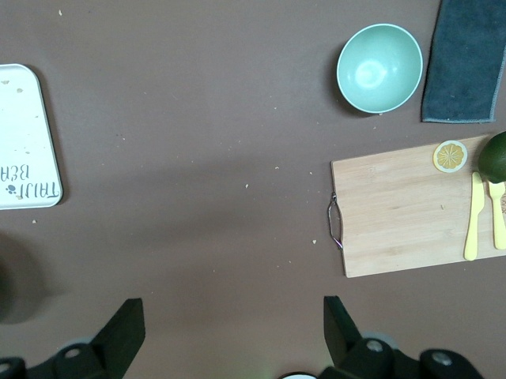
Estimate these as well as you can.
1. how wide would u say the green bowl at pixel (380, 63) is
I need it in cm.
about 13.2 centimeters
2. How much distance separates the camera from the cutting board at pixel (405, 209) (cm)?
about 57.0 centimeters
